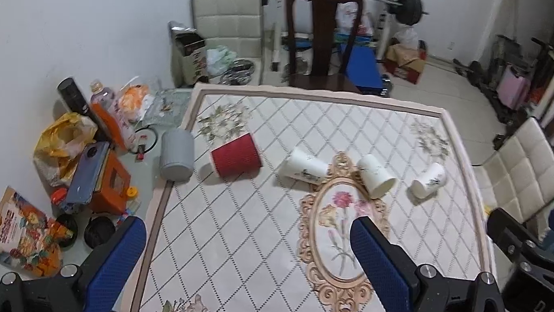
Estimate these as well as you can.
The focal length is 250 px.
For horizontal centring in the image, the orange box at (111, 182) has to move to the right.
Relative to the orange box at (111, 182), the grey cup at (177, 155) is, in the camera's directions, 5.8 inches right, 2.4 inches up and 2.0 inches forward.
To reach the red ribbed cup at (235, 155), the orange box at (111, 182) would have to move horizontally in the image, toward the right.
